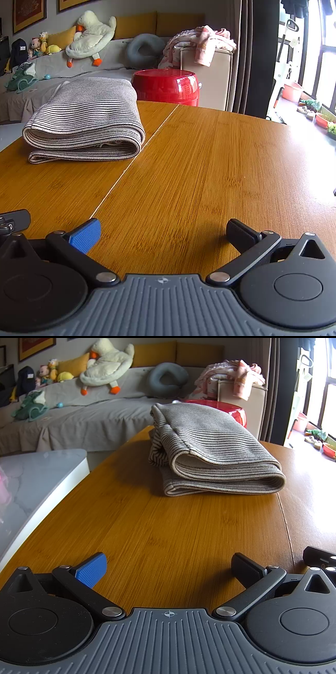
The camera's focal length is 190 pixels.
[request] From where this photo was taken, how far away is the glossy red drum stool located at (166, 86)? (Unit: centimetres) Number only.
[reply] 57.9
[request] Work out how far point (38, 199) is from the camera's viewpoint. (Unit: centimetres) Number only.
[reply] 17.1
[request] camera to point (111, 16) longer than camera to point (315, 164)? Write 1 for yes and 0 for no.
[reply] 1
